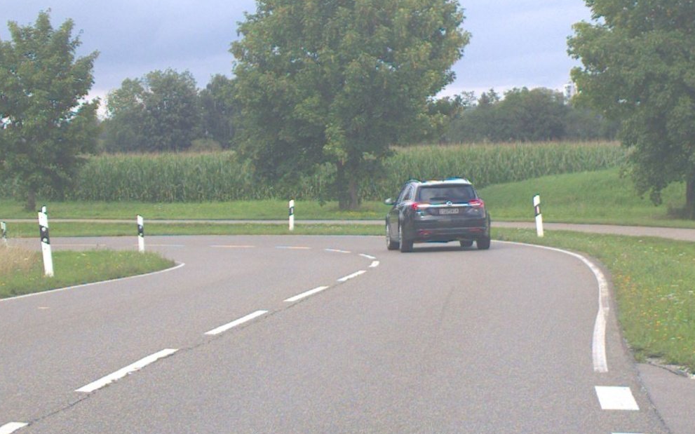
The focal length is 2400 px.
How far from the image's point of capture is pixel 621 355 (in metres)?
19.6

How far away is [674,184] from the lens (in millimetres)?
69233

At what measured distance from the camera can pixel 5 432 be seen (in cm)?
1331

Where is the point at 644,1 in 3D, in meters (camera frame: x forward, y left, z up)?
(68.76, -8.46, 6.13)

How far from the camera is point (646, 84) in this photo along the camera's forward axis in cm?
6661

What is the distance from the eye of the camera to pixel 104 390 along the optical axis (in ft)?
52.5

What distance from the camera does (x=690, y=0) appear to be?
6644 centimetres

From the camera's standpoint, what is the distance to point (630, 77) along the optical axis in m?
68.7

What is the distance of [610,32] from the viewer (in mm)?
69353

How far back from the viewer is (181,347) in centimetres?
1958
